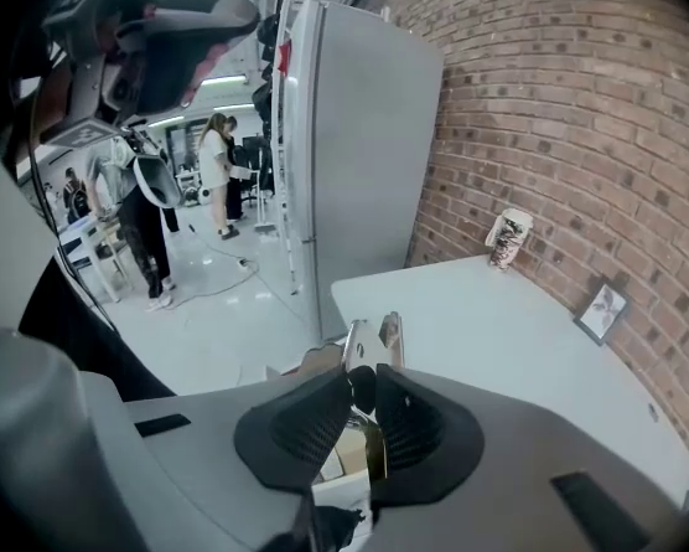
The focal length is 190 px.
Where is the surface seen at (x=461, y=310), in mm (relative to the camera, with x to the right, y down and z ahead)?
(237, 72, 334)

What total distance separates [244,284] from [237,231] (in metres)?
1.17

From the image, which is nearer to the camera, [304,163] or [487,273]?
[487,273]

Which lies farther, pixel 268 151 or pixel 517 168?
pixel 268 151

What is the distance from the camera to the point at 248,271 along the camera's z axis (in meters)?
1.64

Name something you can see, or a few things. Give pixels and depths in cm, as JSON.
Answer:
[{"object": "paper cup", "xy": [506, 238], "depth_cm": 40.9}]

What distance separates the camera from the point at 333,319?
101.5cm

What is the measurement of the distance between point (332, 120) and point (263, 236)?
6.285 feet

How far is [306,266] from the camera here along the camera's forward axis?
2.497 ft

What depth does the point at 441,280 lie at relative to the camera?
41.6 centimetres

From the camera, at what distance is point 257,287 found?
1470 millimetres

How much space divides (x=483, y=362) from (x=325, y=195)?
63.8cm

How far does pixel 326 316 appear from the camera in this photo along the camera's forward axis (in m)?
0.98

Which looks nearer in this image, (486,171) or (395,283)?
(395,283)

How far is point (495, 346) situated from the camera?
10.21 inches

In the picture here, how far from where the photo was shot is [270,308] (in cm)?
130.1

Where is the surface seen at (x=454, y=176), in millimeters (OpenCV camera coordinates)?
(444, -412, 638)

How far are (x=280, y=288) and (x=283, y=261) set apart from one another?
0.40m
